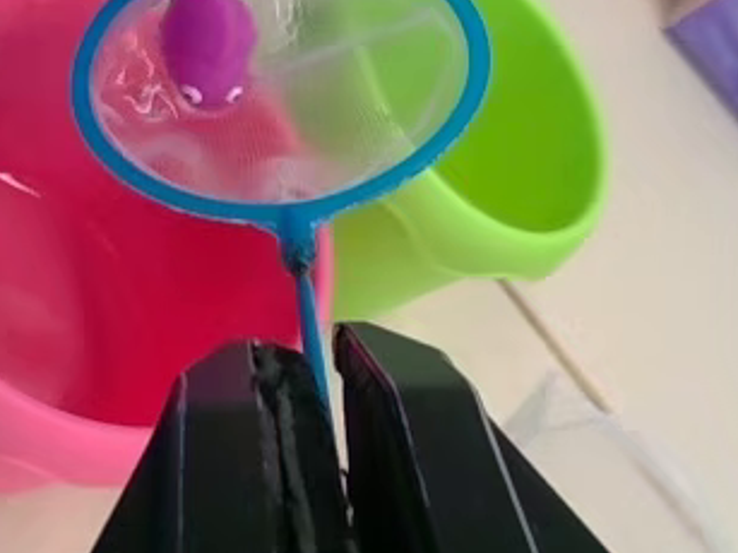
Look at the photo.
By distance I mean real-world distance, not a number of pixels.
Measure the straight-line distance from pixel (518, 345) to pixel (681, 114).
Around 28.9 cm, point to point.
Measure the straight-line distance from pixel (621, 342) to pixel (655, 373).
Around 2.4 cm, point to point.
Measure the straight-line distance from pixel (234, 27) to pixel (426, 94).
Around 3.9 cm, point to point.
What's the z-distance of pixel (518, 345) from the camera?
Approximately 39.2 cm.
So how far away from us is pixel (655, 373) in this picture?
Somewhere near 45.3 cm.
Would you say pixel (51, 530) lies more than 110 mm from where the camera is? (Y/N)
Y.
